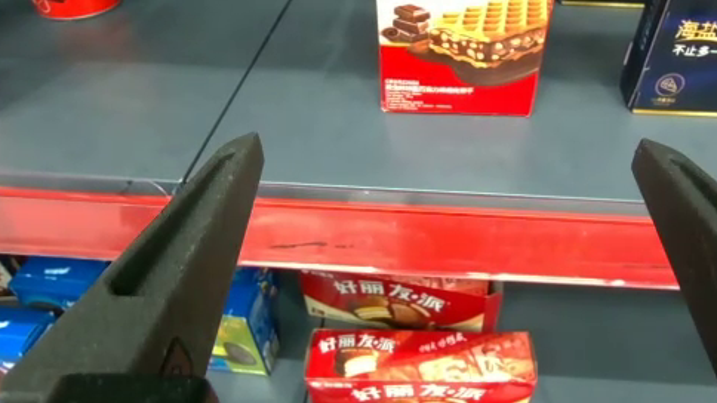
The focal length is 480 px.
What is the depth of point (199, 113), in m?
0.322
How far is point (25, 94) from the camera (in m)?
0.336
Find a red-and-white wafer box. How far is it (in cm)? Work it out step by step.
Position in the image: (461, 2)
Opposite edges: (377, 7), (553, 7)
Apparent span = 553 - 377 = 176 px
Real span ≈ 10.1 cm
Distance from the camera = focal length × real span / apparent span = 480 × 10.1 / 176 = 27.5 cm
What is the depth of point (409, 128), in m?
0.316
